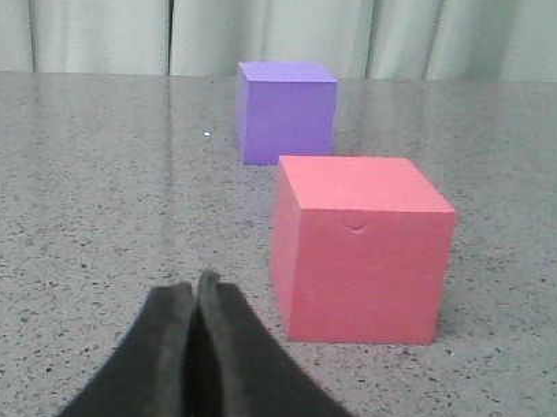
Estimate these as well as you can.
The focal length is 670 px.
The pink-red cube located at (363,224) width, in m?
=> 0.075m
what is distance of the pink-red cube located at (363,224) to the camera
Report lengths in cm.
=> 25.3cm
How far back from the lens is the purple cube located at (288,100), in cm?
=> 44.8cm
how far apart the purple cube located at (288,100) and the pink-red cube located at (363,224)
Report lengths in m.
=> 0.206m
